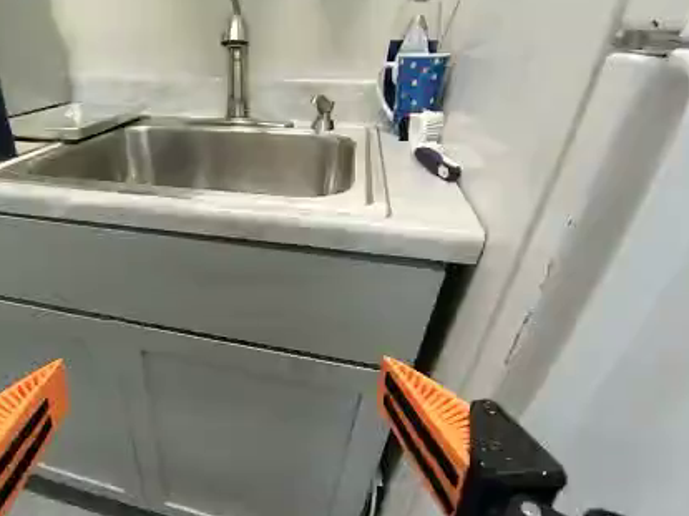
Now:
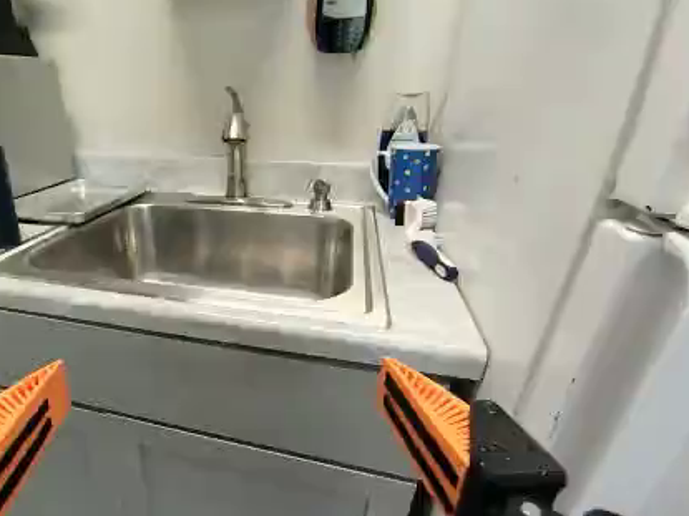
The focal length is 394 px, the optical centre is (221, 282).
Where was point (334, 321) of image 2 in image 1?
[335, 211]
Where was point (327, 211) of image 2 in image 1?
[330, 131]
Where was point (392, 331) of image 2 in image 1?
[392, 218]
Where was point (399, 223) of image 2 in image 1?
[403, 137]
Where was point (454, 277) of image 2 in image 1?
[456, 177]
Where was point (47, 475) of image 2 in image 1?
hidden
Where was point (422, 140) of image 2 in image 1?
[431, 50]
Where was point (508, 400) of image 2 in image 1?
[503, 271]
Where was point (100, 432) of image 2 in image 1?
[103, 339]
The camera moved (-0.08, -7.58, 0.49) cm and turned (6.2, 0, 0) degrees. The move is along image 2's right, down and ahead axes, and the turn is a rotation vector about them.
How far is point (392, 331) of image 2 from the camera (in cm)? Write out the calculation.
In image 1: (392, 218)
Lens distortion: small
Without the rotation = (392, 218) rotated by (-6.2, 0, 0) degrees = (390, 261)
Disparity in y = 261 - 331 = -70 px
Pixels from centre = 261 - 282 = -21 px
Depth = (focal length * move down - pixels from centre * move ahead) / disparity = (394 * (-7.58) - (-21) * 0.49) / (-70) = (-2986.52 - (-10.29)) / (-70) = -2976.23 / (-70) = 42.5 cm
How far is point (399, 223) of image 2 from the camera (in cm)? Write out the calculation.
In image 1: (403, 137)
Lens distortion: small
Without the rotation = (403, 137) rotated by (-6.2, 0, 0) degrees = (397, 184)
Disparity in y = 184 - 223 = -39 px
Pixels from centre = 184 - 282 = -98 px
Depth = (focal length * move down - pixels from centre * move ahead) / disparity = (394 * (-7.58) - (-98) * 0.49) / (-39) = (-2986.52 - (-48.02)) / (-39) = -2938.5 / (-39) = 75.3 cm
